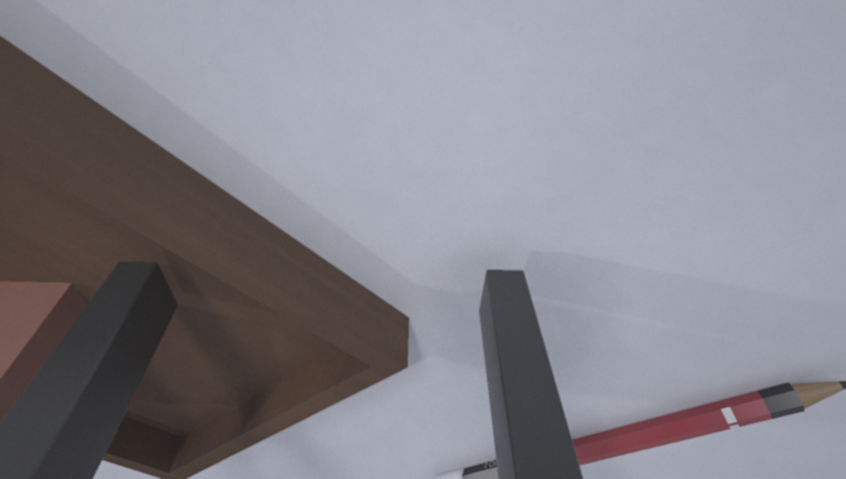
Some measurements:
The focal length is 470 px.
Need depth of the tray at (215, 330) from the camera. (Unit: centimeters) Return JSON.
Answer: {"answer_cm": 11.9}
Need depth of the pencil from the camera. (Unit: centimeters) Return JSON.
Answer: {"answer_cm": 14.7}
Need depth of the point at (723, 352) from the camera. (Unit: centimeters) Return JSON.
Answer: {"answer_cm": 13.1}
